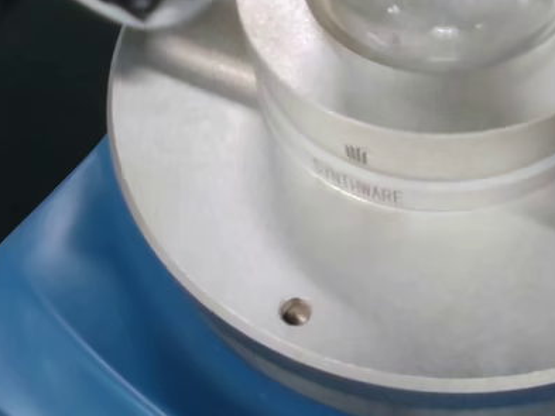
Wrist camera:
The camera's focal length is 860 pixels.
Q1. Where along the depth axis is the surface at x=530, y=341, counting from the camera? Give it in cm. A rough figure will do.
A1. ~15 cm

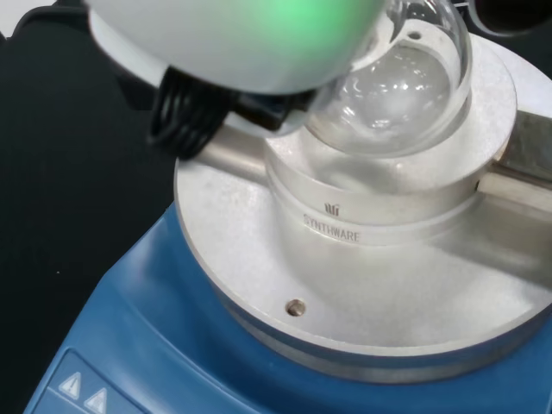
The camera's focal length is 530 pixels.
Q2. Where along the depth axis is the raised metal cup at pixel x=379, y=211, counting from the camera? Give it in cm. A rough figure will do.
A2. ~15 cm

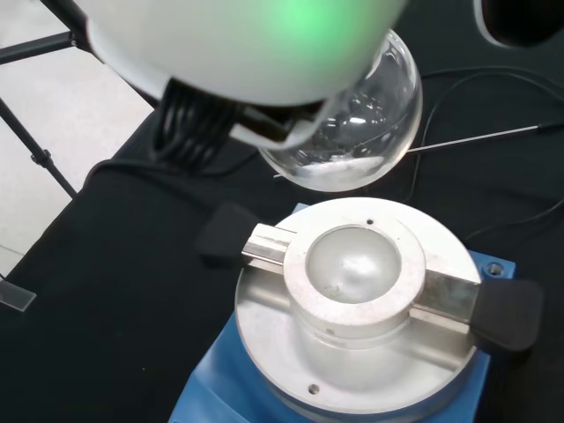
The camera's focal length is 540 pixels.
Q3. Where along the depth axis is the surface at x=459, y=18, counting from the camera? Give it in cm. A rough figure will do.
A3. ~64 cm

